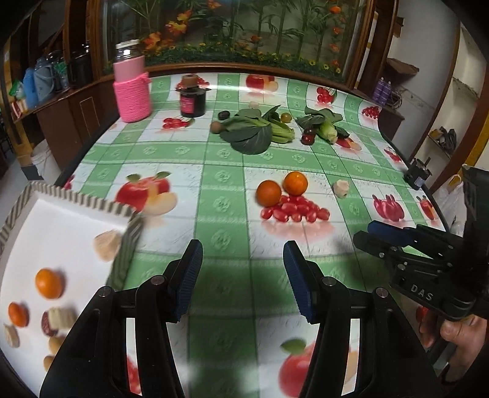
If this photo were flipped horizontally, which side of the brighter orange at (x=294, y=184) would the dark jar appear on, right or left?
Right.
Claim one: the dark jar sits left of the brighter orange at (x=294, y=184). Claim two: the dark jar sits right of the brighter orange at (x=294, y=184). Which claim is true, the second claim or the first claim?
The first claim.
If a printer prints this photo starting from its top edge, which of the dark jar or the brighter orange at (x=294, y=184) gets printed first?
The dark jar.
